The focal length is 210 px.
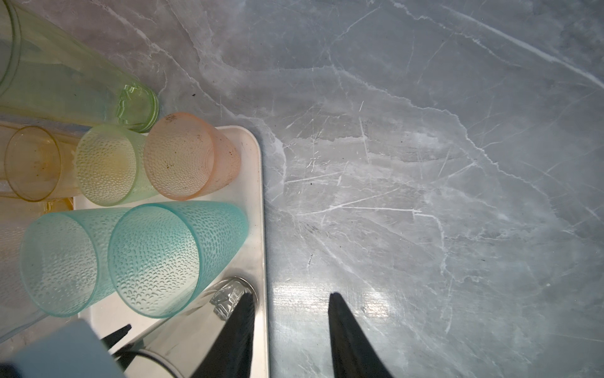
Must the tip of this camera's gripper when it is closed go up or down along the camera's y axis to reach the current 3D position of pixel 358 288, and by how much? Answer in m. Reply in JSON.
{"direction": "down", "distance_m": 0.064}

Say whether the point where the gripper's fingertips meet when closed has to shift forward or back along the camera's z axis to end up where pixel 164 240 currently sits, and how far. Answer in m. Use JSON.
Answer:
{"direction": "forward", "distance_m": 0.061}

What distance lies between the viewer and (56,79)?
0.570 ft

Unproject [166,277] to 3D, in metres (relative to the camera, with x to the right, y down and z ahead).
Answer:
(-0.096, 0.066, 0.158)

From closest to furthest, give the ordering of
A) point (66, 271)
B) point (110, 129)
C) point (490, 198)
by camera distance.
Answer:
point (66, 271), point (110, 129), point (490, 198)

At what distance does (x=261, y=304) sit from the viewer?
0.26 m

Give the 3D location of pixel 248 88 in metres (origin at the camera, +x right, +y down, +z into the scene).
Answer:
(-0.058, -0.110, 0.266)

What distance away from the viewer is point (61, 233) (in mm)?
169

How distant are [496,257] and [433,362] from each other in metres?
0.13

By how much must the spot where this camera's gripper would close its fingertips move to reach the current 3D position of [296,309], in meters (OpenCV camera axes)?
(0.003, 0.093, 0.164)

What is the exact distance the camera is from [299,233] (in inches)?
10.11

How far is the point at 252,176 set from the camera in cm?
26.1

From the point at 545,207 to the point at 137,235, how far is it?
0.38 metres

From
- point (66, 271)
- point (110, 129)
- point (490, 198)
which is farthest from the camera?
point (490, 198)

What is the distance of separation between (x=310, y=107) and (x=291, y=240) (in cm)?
15.1

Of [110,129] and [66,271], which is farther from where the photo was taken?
[110,129]

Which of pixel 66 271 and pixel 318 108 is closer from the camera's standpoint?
pixel 66 271

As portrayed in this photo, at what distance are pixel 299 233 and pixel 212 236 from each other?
0.11m

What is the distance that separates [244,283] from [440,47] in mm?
338

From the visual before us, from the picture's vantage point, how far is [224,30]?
0.887ft

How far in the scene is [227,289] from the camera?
0.852 feet

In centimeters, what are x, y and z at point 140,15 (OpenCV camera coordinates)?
(-21.2, -21.4, 29.0)

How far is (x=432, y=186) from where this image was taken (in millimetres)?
233

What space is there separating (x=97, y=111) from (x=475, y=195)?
1.320 ft

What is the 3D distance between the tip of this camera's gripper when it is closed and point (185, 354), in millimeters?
102

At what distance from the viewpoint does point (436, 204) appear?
232 millimetres

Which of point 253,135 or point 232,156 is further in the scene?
point 253,135
